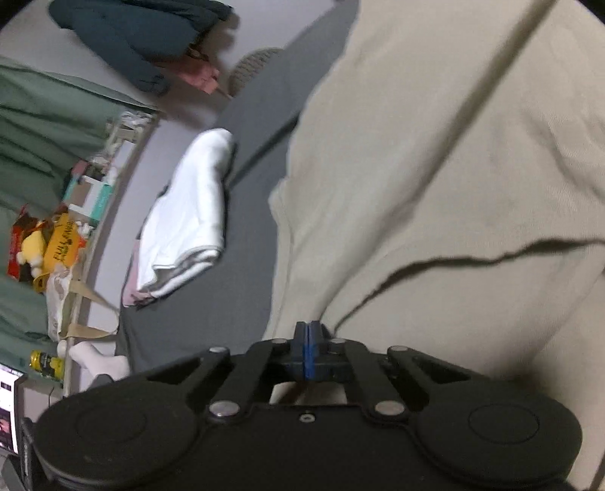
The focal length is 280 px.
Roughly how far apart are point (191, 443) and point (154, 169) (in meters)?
1.221

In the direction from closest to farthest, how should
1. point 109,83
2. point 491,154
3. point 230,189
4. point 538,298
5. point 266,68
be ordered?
point 538,298
point 491,154
point 230,189
point 266,68
point 109,83

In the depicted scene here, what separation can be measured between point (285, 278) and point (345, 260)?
0.167 ft

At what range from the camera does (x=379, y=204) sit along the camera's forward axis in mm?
148

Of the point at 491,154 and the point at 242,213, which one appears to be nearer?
the point at 491,154

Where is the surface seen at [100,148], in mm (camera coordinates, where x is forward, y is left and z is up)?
(1070, 1067, 586)

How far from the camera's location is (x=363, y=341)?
0.429ft

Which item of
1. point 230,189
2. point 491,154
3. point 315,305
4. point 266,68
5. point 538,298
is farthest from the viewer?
point 266,68

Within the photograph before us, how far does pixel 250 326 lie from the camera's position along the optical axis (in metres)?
0.205

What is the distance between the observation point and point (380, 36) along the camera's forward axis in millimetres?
183

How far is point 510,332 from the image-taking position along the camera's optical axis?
0.275 feet

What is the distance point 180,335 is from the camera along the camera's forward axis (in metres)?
0.299

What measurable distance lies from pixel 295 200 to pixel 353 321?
10.3 centimetres

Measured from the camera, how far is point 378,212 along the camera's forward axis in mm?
147

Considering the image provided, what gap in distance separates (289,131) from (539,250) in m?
0.243

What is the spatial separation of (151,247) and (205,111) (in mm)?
1370

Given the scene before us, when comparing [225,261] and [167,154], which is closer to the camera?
[225,261]

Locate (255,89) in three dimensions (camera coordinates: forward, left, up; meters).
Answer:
(0.393, 0.086, 0.283)

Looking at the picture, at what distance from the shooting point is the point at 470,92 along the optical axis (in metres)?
0.118

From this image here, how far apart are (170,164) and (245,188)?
1.025 m

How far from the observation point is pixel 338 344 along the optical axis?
0.102m

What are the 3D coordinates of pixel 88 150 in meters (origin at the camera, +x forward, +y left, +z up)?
(1.053, 1.152, 0.589)

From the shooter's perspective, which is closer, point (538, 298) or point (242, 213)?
point (538, 298)
